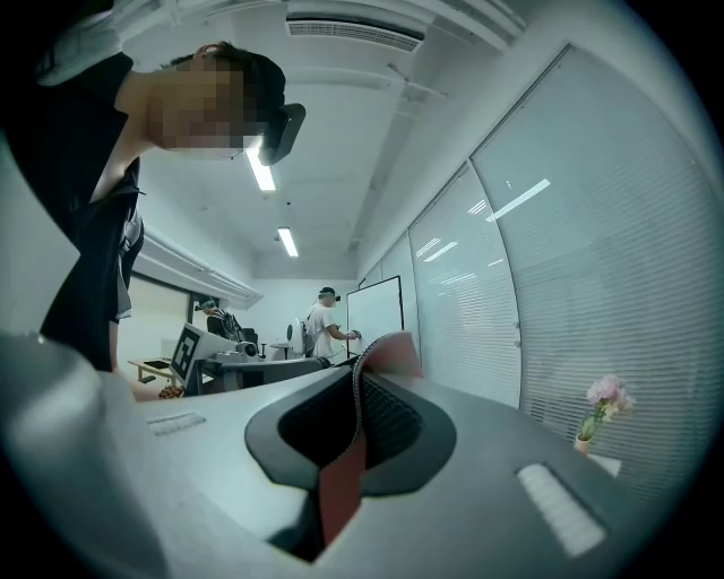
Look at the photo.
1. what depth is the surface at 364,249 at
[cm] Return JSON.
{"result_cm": 387.6}
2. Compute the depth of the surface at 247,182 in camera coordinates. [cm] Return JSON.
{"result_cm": 221.2}
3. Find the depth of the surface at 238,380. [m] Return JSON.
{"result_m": 0.119}
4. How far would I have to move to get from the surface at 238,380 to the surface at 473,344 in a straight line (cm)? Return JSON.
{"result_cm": 133.7}
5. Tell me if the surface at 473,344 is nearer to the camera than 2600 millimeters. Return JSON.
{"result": true}
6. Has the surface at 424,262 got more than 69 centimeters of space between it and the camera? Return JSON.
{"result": true}
